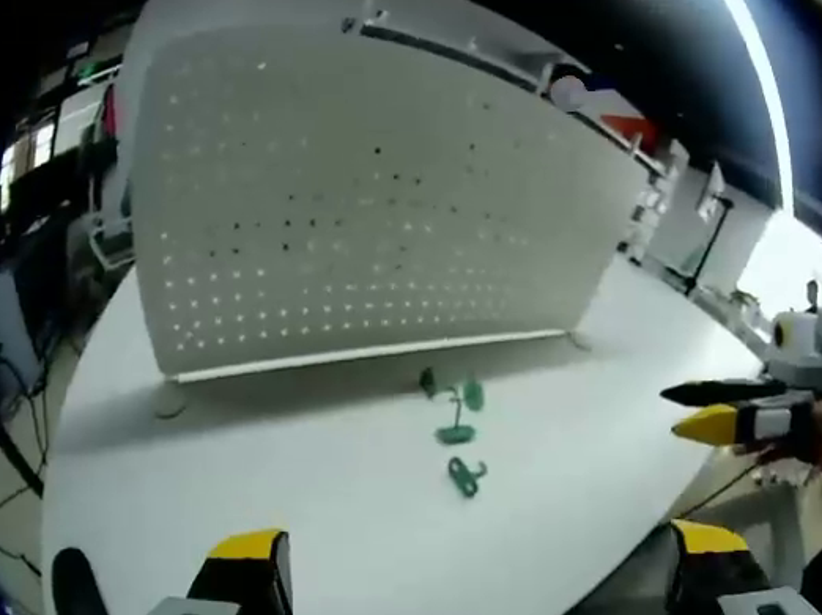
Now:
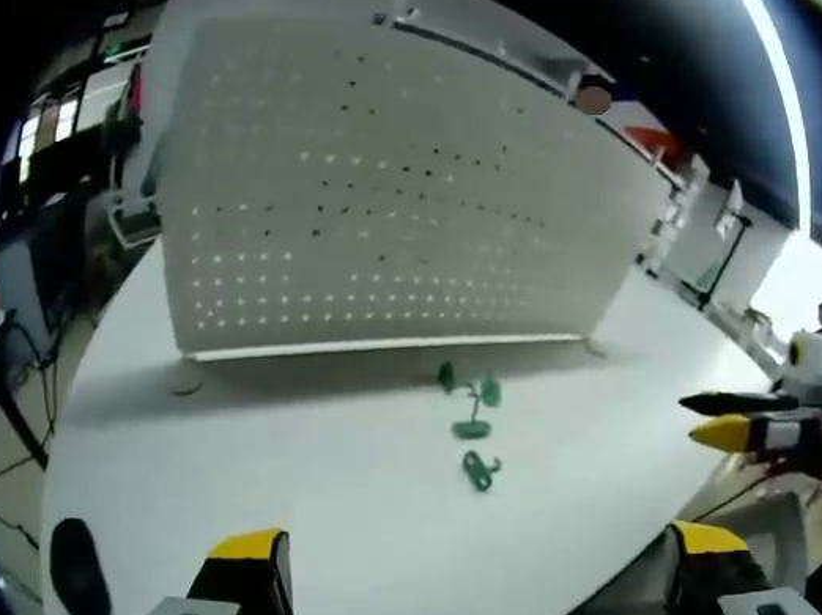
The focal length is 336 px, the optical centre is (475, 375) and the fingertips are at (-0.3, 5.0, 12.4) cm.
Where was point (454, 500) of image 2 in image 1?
[441, 508]
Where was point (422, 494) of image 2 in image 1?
[409, 503]
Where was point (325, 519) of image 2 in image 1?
[315, 531]
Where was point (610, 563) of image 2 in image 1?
[605, 561]
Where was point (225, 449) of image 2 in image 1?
[213, 468]
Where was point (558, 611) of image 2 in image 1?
[555, 610]
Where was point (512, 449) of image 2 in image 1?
[497, 451]
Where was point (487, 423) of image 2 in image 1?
[470, 428]
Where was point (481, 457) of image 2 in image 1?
[465, 463]
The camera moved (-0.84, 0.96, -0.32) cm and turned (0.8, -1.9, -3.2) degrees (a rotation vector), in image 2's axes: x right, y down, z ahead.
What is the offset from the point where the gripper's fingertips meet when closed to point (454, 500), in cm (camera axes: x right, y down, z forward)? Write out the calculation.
Match in image 1: (441, 508)
Lens distortion: too large to triangulate
Estimated depth ≈ 29.8 cm
Right of the camera ≈ -2.0 cm
Down from the camera ≈ 11.7 cm
From the fingertips = (right, down, depth) − fingertips = (-2.0, 11.7, 29.8) − (-0.3, 5.0, 12.4) = (-1.7, 6.7, 17.4) cm
If I closed now, would that point be between the fingertips? no
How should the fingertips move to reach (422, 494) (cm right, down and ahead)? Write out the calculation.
Match in image 1: (409, 503)
Lens distortion: too large to triangulate
Estimated depth ≈ 29.3 cm
Right of the camera ≈ -4.8 cm
Down from the camera ≈ 10.9 cm
From the fingertips = (right, down, depth) − fingertips = (-4.8, 10.9, 29.3) − (-0.3, 5.0, 12.4) = (-4.5, 5.9, 16.9) cm
If I closed now, would that point be between the fingertips? no
